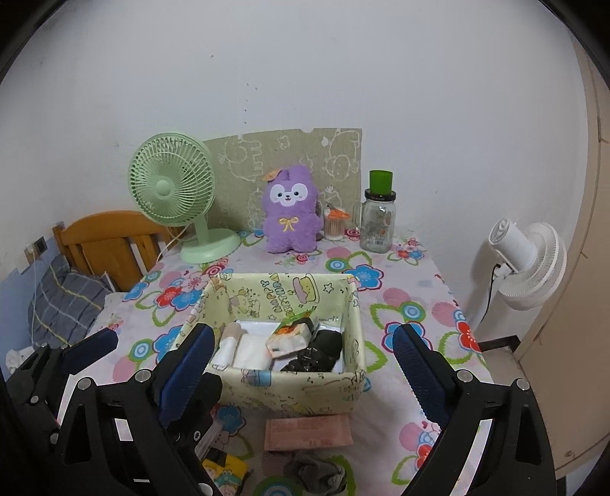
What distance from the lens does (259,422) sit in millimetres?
226

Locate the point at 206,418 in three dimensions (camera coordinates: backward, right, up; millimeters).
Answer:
(-84, -45, -72)

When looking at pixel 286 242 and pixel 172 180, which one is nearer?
pixel 172 180

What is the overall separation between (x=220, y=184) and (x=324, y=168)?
29.9 centimetres

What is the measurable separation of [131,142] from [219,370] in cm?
78.3

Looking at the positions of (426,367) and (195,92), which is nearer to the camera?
(426,367)

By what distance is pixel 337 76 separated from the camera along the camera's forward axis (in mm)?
448

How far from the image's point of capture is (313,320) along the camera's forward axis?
1.076 ft

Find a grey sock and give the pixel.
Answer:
[316, 471]

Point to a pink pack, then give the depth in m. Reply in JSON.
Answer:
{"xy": [309, 433], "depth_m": 0.201}

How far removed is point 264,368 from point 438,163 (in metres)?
0.65

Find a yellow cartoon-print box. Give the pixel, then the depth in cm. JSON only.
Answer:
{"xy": [293, 393], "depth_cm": 19.6}

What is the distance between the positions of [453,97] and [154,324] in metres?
0.89

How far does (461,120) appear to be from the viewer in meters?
0.46

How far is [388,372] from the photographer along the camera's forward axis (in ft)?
0.90

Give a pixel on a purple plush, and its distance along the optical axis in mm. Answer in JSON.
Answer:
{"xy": [291, 210], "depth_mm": 530}

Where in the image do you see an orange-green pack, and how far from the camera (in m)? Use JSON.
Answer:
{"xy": [291, 336], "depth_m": 0.264}

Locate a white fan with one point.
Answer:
[526,263]

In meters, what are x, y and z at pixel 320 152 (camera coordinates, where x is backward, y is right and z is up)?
(-0.562, 0.046, 0.283)

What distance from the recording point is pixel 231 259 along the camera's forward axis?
1.814 ft

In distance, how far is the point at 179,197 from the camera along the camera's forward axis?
42.0cm

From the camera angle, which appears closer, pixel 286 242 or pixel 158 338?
pixel 158 338

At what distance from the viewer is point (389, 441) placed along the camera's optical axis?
0.19 metres
